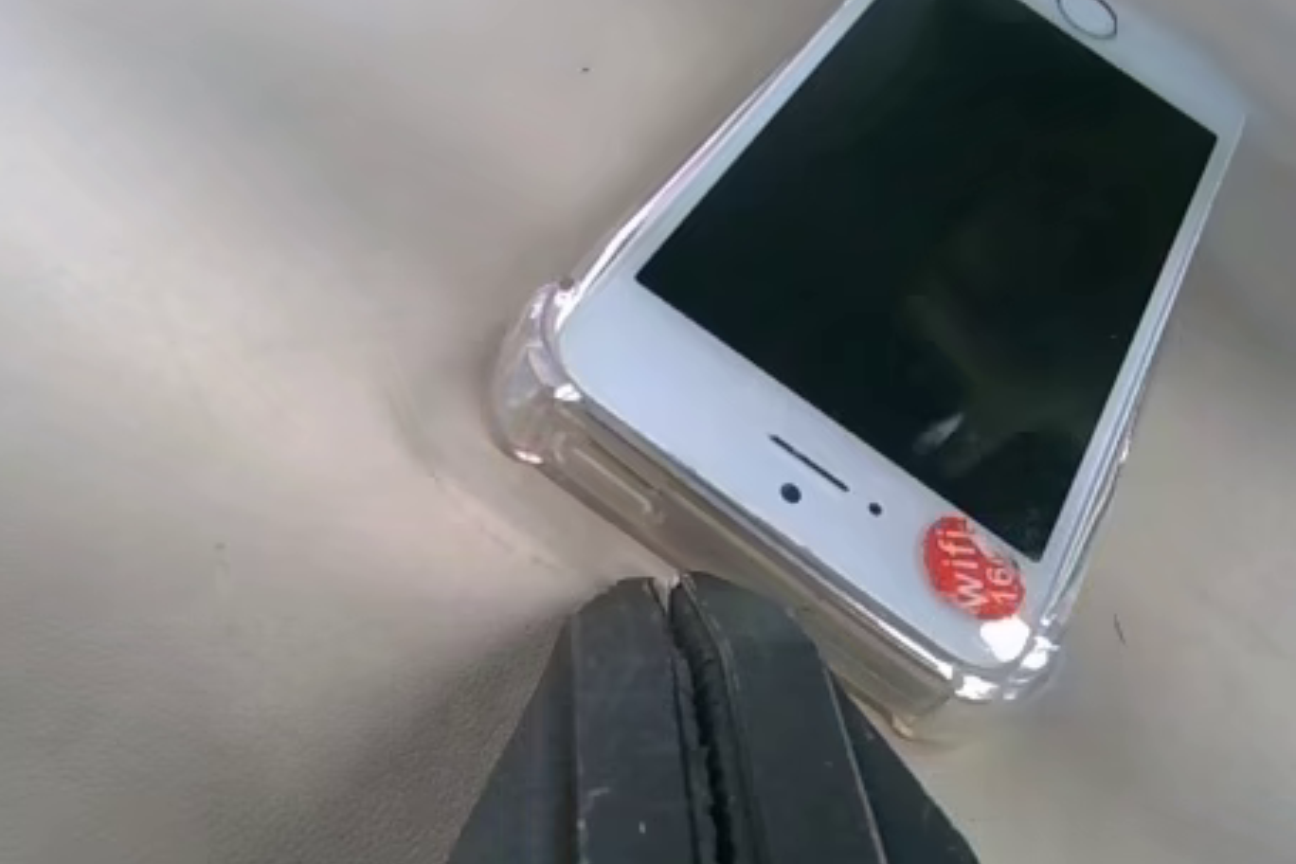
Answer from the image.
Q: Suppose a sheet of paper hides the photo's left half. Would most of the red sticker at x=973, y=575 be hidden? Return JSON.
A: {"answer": "no"}
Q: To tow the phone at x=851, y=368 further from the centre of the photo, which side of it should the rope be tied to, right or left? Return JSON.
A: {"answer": "right"}
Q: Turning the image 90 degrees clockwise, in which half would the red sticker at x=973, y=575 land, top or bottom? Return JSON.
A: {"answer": "bottom"}
